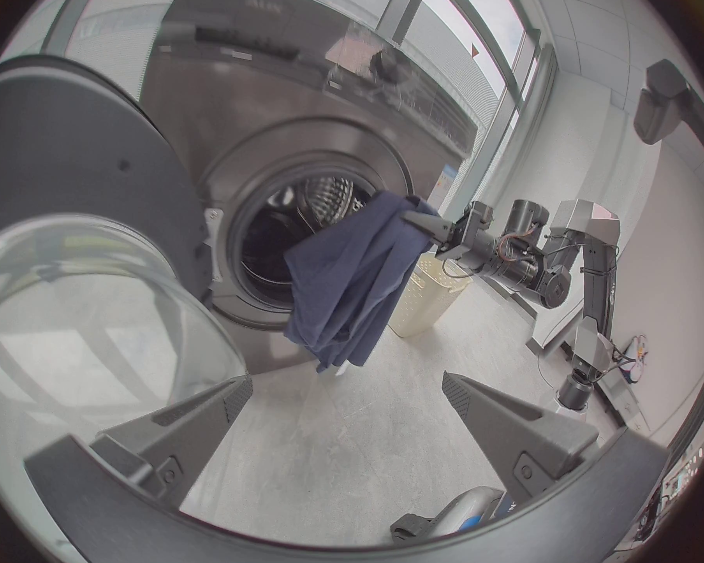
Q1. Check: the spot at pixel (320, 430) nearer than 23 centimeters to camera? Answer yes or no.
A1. No.

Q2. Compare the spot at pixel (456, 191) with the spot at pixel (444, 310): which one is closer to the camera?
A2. The spot at pixel (444, 310).

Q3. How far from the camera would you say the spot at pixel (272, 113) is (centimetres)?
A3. 18.4 centimeters.

